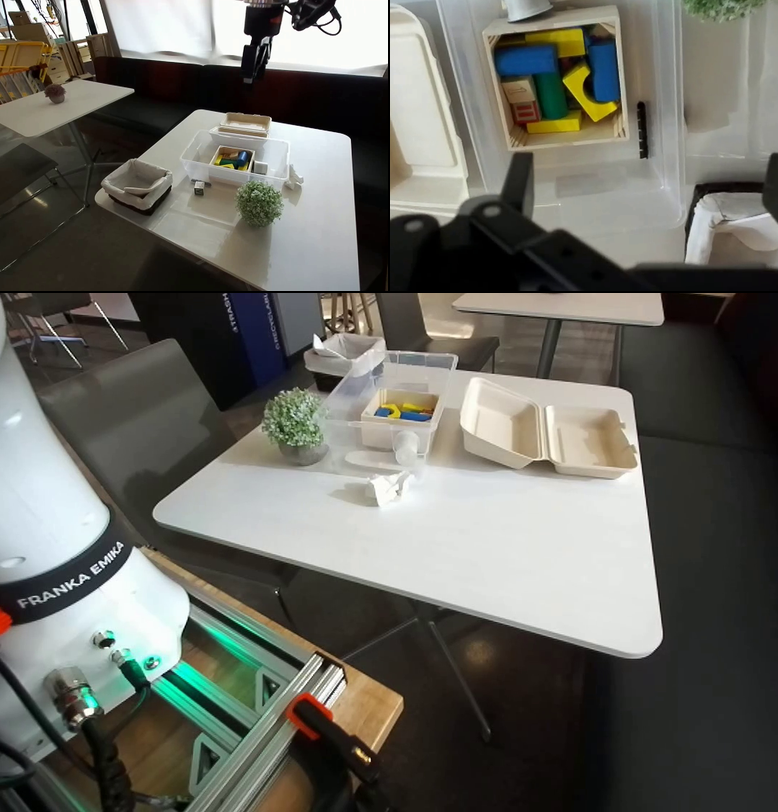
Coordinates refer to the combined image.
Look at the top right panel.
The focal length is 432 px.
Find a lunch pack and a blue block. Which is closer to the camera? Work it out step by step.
Lunch pack: pixel (407, 103), depth ≈ 50.9 cm
Blue block: pixel (526, 59), depth ≈ 43.2 cm
Comparison: 43.2 < 50.9
Answer: blue block
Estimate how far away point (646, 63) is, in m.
0.49
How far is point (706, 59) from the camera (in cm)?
49.2
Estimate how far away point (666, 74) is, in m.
0.41
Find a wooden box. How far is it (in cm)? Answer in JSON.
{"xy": [569, 138], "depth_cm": 47.7}
